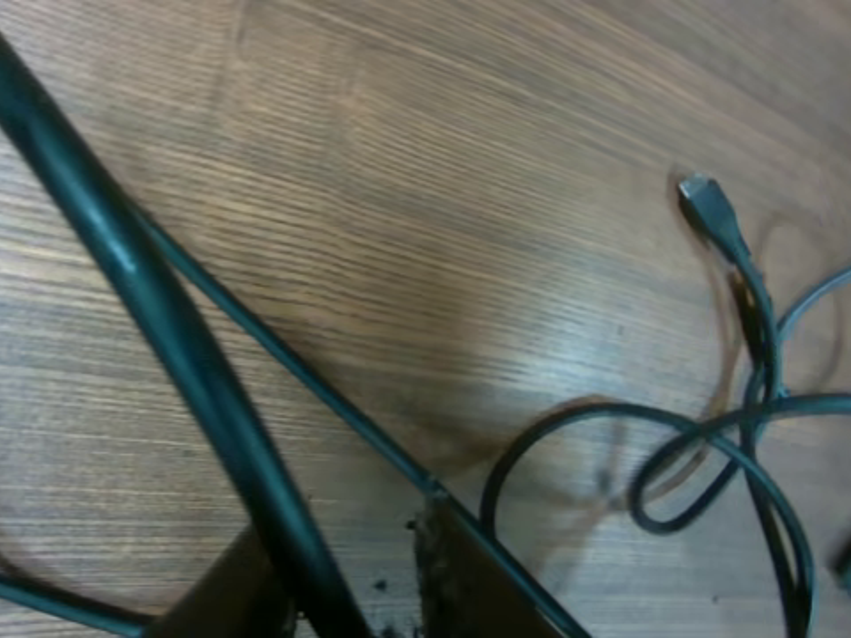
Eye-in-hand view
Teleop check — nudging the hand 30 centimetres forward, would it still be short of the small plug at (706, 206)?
Nope.

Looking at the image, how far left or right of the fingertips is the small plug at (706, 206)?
Right by 15 centimetres.

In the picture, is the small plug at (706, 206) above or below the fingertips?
Above.

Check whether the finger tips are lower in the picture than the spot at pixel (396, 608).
Nope.

